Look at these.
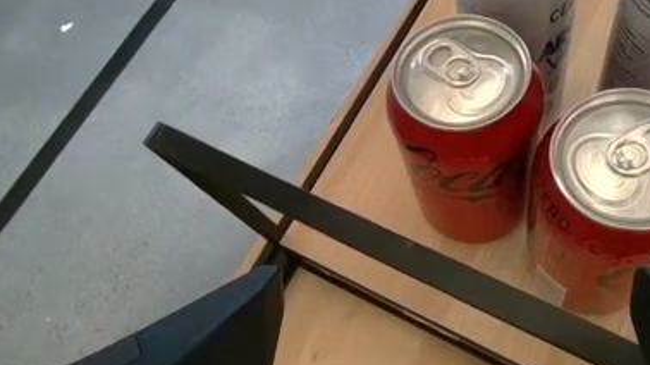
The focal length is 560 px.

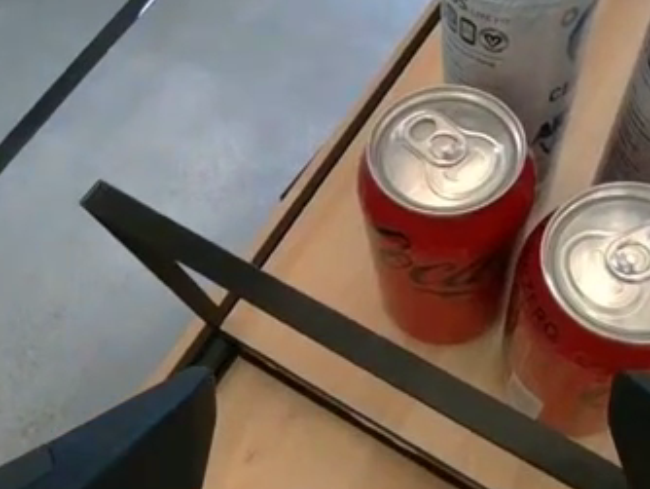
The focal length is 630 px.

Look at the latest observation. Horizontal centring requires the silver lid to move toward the left.
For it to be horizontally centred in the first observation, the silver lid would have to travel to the left.
